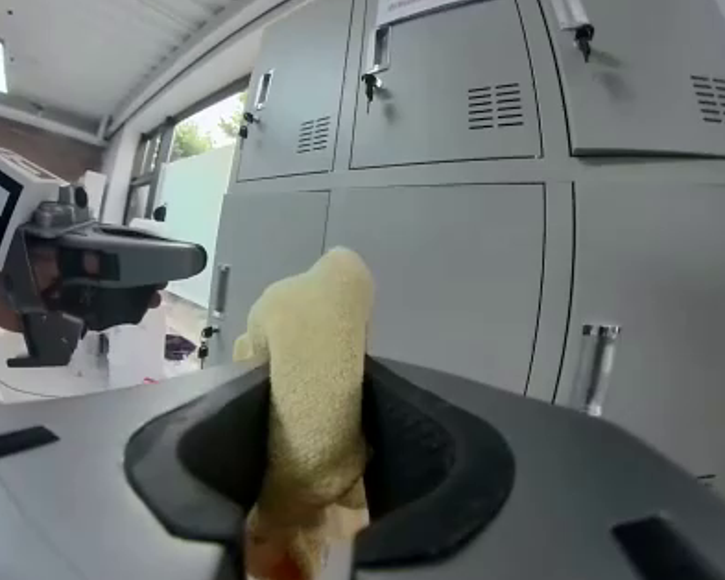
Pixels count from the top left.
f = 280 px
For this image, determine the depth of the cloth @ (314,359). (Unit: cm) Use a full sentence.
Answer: From the lens, the cloth @ (314,359) is about 8.7 centimeters away.
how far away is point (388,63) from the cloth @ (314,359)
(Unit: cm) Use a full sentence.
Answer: The distance separating the cloth @ (314,359) and point (388,63) is roughly 46.0 centimeters.
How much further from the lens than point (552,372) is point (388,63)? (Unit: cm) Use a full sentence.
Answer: Measured from the camera, point (388,63) sits behind point (552,372) by 6.7 centimeters.
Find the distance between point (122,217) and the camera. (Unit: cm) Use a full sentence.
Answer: Measured from the camera, point (122,217) is 290.5 centimeters away.
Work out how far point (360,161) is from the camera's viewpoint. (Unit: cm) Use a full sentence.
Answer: In camera coordinates, point (360,161) has a depth of 38.4 centimeters.
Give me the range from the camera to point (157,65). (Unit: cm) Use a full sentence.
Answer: Point (157,65) has a depth from the camera of 175.0 centimeters.
